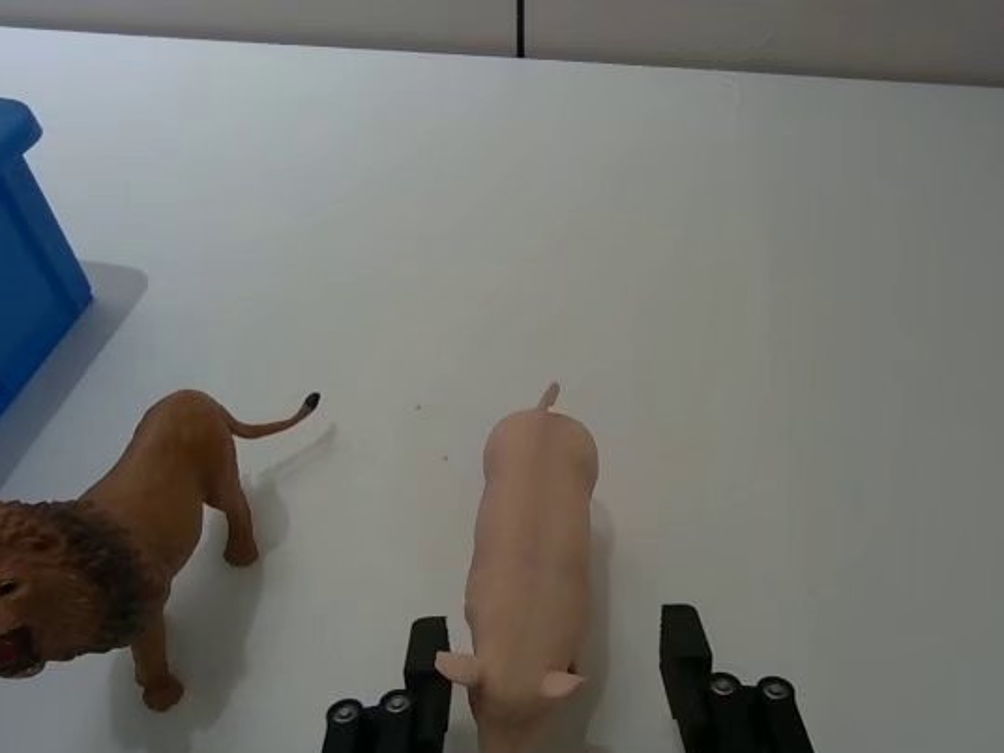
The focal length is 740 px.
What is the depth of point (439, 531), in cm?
22.1
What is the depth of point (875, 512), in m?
0.228
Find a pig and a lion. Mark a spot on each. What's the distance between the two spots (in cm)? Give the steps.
Pig: pixel (532, 542), depth ≈ 16.6 cm
Lion: pixel (100, 542), depth ≈ 14.7 cm
Difference across the image ≈ 8.7 cm
Depth difference = 16.6 - 14.7 = 1.9 cm
Total distance = √(difference across the image² + depth difference²) = √(8.7² + 1.9²) = 8.9 cm
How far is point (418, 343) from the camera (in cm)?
27.6
